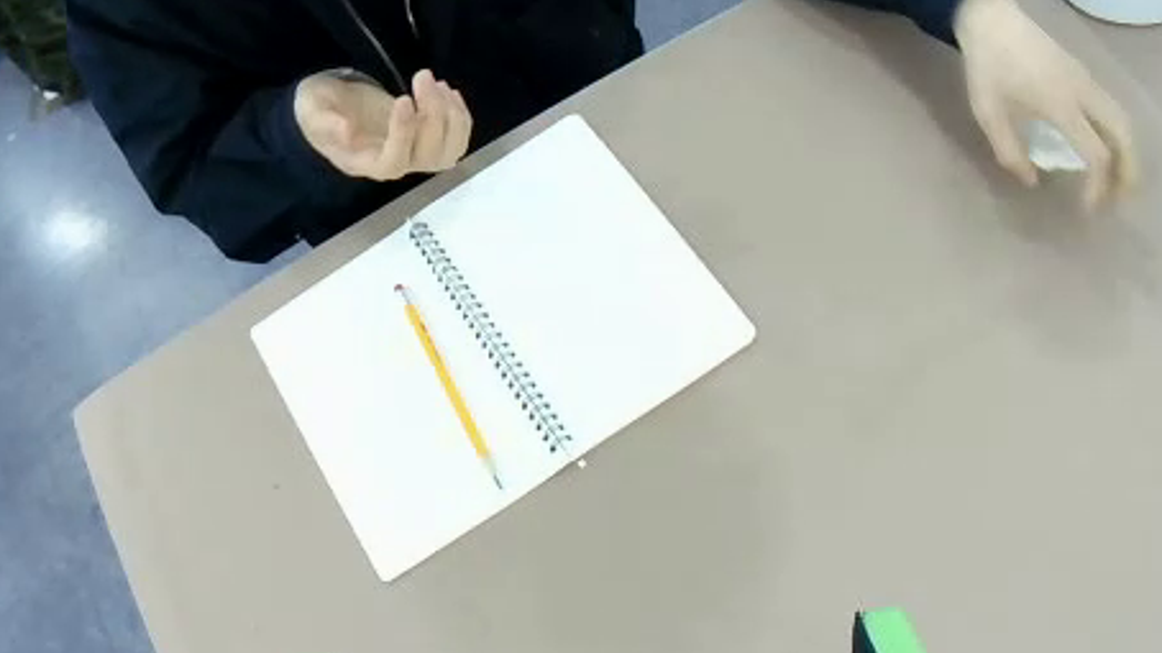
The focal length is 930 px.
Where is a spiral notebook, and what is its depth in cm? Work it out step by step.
Pixel: (572, 308)
Opposite edges: (319, 458), (667, 223)
Span in pixels = sqrt((667 - 319)^2 + (458 - 223)^2) = 420 px
Physical span ≈ 27.7 cm
Distance = focal length * physical span / span in pixels = 930 * 27.7 / 420 = 61.3 cm
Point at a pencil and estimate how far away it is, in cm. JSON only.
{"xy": [469, 423], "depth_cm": 58.7}
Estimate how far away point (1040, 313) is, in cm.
53.7
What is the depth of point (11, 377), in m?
1.740
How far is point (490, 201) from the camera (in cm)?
63.4
